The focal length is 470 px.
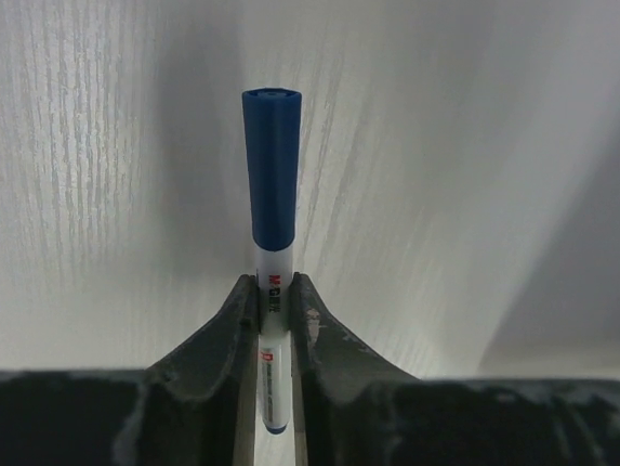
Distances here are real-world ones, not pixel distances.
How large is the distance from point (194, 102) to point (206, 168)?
0.063 feet

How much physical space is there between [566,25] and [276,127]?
0.335 ft

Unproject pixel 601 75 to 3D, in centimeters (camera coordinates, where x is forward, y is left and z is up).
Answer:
(15.1, -9.1, 5.0)

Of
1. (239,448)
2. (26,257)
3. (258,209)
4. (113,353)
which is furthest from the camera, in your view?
(113,353)

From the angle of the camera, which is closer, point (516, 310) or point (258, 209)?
point (258, 209)

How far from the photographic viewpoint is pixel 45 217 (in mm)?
128

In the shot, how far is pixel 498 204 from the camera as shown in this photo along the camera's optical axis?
6.49 inches

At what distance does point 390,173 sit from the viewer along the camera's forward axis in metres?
0.149

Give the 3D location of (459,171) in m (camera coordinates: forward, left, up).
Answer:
(0.155, -0.048, 0.020)

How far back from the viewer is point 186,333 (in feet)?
0.522

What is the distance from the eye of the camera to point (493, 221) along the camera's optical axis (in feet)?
0.553

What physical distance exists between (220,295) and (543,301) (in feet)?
0.428

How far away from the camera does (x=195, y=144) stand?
5.09 inches

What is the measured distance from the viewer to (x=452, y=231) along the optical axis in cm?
16.6

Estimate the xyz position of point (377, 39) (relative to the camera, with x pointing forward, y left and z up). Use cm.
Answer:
(12.8, -1.8, 5.3)

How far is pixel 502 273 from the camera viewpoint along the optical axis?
0.595 feet

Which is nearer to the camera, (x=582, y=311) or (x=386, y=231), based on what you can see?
(x=386, y=231)

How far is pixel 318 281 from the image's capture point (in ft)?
0.532

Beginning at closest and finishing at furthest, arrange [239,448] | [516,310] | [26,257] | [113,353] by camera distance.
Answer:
1. [239,448]
2. [26,257]
3. [113,353]
4. [516,310]

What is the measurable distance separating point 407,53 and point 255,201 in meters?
0.064

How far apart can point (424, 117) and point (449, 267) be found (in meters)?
0.058

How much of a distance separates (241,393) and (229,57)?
0.086 metres

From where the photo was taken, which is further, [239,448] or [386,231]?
[386,231]
